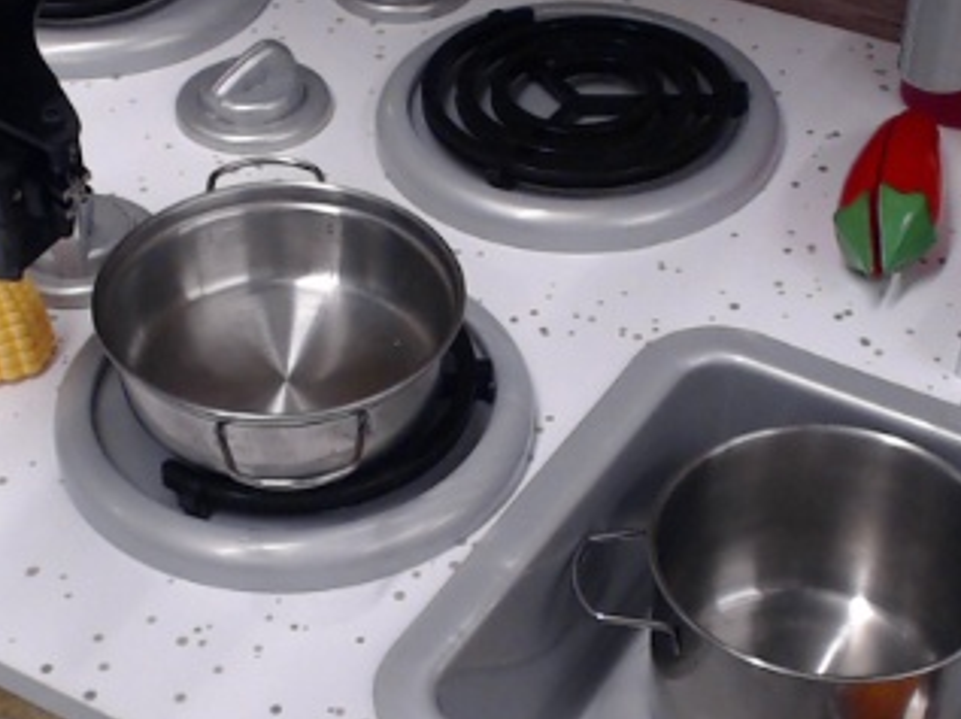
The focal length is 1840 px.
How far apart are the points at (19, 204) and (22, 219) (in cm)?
0.6
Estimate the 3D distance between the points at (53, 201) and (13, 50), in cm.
3.7
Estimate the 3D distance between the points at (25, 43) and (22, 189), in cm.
3.5
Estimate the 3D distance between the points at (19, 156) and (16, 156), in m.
0.001
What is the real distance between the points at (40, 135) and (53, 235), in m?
0.064
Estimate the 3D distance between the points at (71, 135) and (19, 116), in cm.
1.3
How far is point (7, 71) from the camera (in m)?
0.445
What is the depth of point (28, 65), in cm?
44.6
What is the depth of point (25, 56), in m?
0.448
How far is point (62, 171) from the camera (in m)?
0.451
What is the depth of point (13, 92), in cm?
44.2
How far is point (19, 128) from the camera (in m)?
0.437
